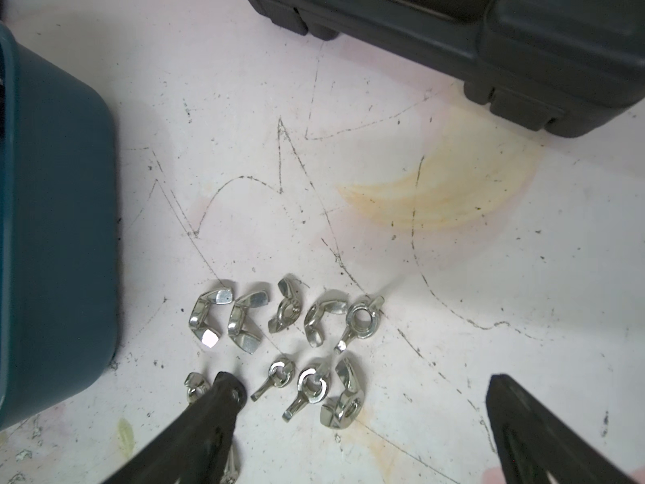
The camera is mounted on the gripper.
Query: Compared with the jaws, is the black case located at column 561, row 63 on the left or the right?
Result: right
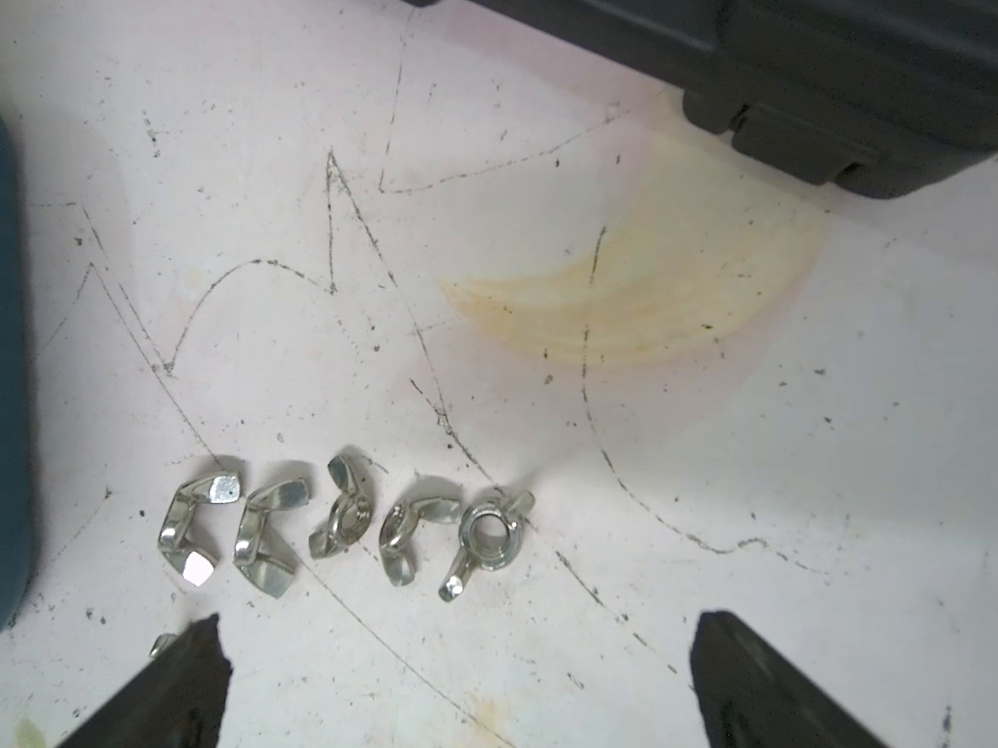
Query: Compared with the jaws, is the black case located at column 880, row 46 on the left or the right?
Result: right
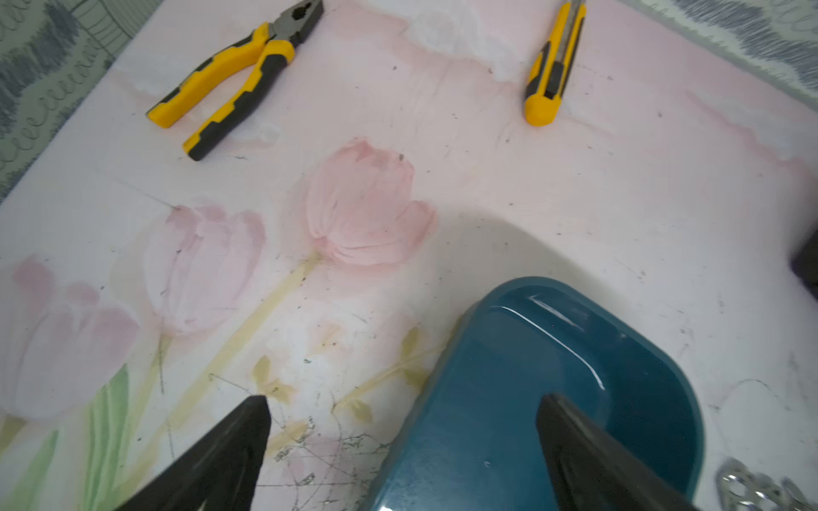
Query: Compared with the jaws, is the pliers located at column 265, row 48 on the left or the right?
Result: left
